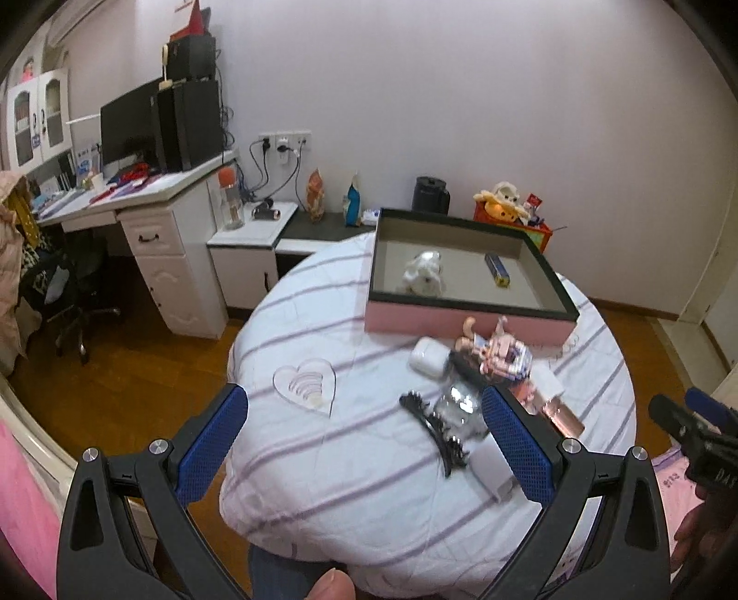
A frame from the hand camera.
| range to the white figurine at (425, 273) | 0.357 meters. |
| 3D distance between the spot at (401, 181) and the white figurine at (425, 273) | 0.979 meters. |
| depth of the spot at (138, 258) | 0.872 meters. |
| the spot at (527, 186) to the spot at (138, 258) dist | 1.750 meters. |
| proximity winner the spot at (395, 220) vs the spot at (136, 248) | The spot at (395, 220). |
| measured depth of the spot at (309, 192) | 1.148 meters. |
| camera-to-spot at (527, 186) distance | 1.116 meters. |
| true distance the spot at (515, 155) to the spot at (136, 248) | 1.656 meters. |
